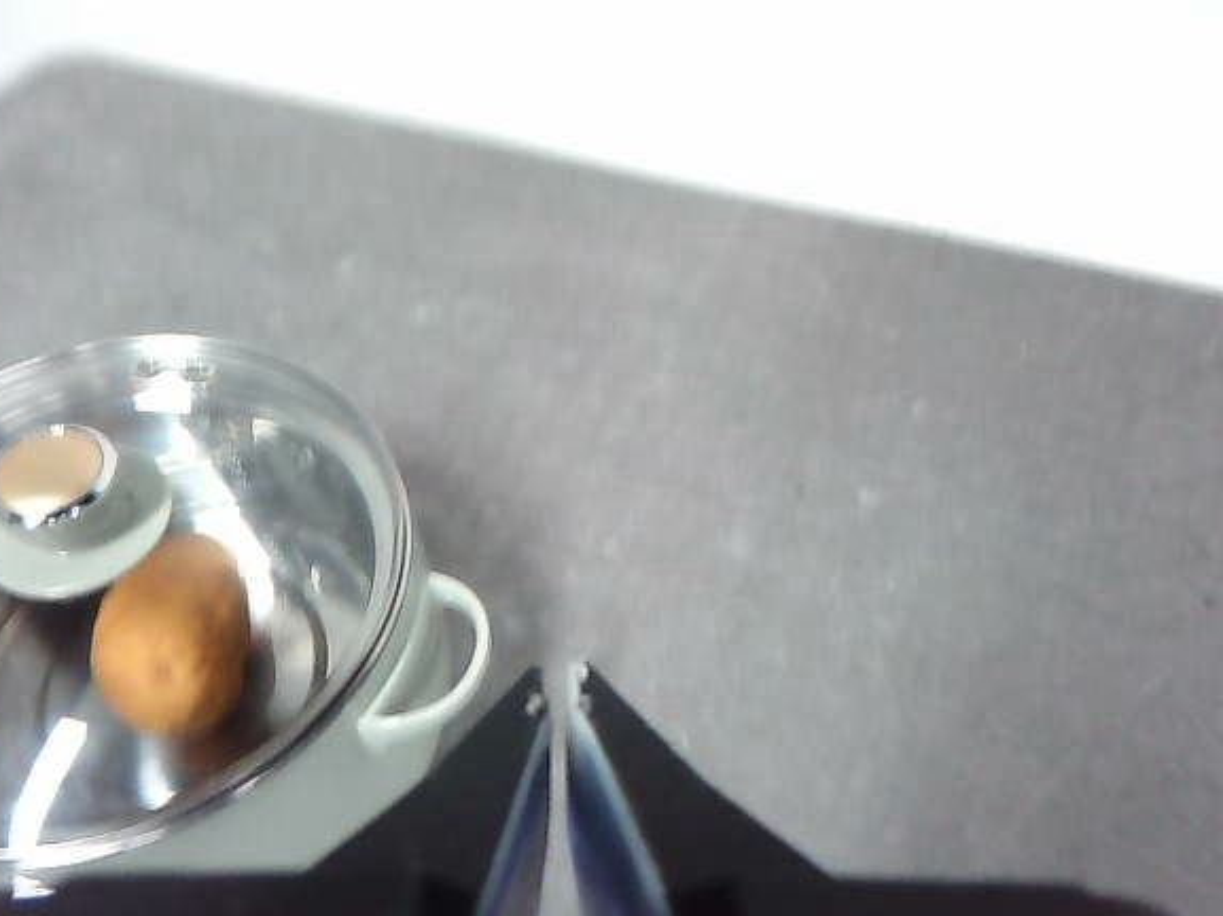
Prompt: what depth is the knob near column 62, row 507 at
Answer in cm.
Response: Estimated at 33 cm.

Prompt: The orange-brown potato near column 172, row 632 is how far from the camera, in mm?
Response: Approximately 402 mm.

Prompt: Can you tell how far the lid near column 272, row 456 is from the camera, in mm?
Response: It's 457 mm away.

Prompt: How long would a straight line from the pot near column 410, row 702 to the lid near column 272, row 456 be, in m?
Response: Just about 0.15 m.

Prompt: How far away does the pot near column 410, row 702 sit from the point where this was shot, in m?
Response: Roughly 0.38 m from the viewpoint.

